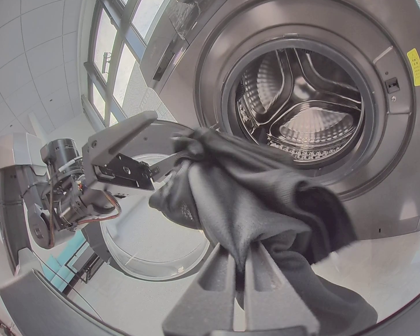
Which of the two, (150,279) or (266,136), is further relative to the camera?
(266,136)

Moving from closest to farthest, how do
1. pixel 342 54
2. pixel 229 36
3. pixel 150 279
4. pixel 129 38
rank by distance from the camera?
pixel 342 54, pixel 229 36, pixel 150 279, pixel 129 38

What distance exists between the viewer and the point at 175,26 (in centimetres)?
23.2

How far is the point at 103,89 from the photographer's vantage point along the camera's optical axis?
89.73 inches

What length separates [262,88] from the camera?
1.637 feet

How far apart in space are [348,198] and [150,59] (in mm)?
613

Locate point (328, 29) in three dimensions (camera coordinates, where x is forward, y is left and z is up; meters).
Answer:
(0.114, -0.158, 0.195)

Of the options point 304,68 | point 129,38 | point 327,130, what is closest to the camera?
point 304,68

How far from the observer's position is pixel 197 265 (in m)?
0.314

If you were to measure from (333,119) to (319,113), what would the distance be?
0.058 meters

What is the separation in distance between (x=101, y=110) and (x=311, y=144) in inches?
153.59

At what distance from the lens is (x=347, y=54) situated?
0.119m

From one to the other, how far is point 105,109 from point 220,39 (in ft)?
11.808

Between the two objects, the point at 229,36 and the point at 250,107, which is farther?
the point at 250,107

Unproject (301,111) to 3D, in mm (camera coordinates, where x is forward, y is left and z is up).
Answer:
(459, -330, 206)

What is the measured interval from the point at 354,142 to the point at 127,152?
1.665 ft

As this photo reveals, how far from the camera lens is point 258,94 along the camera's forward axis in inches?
20.70

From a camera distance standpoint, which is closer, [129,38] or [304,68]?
[304,68]

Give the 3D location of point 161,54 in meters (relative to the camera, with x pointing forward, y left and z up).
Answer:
(0.295, 0.124, 0.265)

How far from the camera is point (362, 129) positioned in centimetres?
19.5

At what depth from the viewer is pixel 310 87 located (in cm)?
38.0

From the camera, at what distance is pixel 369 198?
0.218 meters

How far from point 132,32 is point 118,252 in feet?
6.409
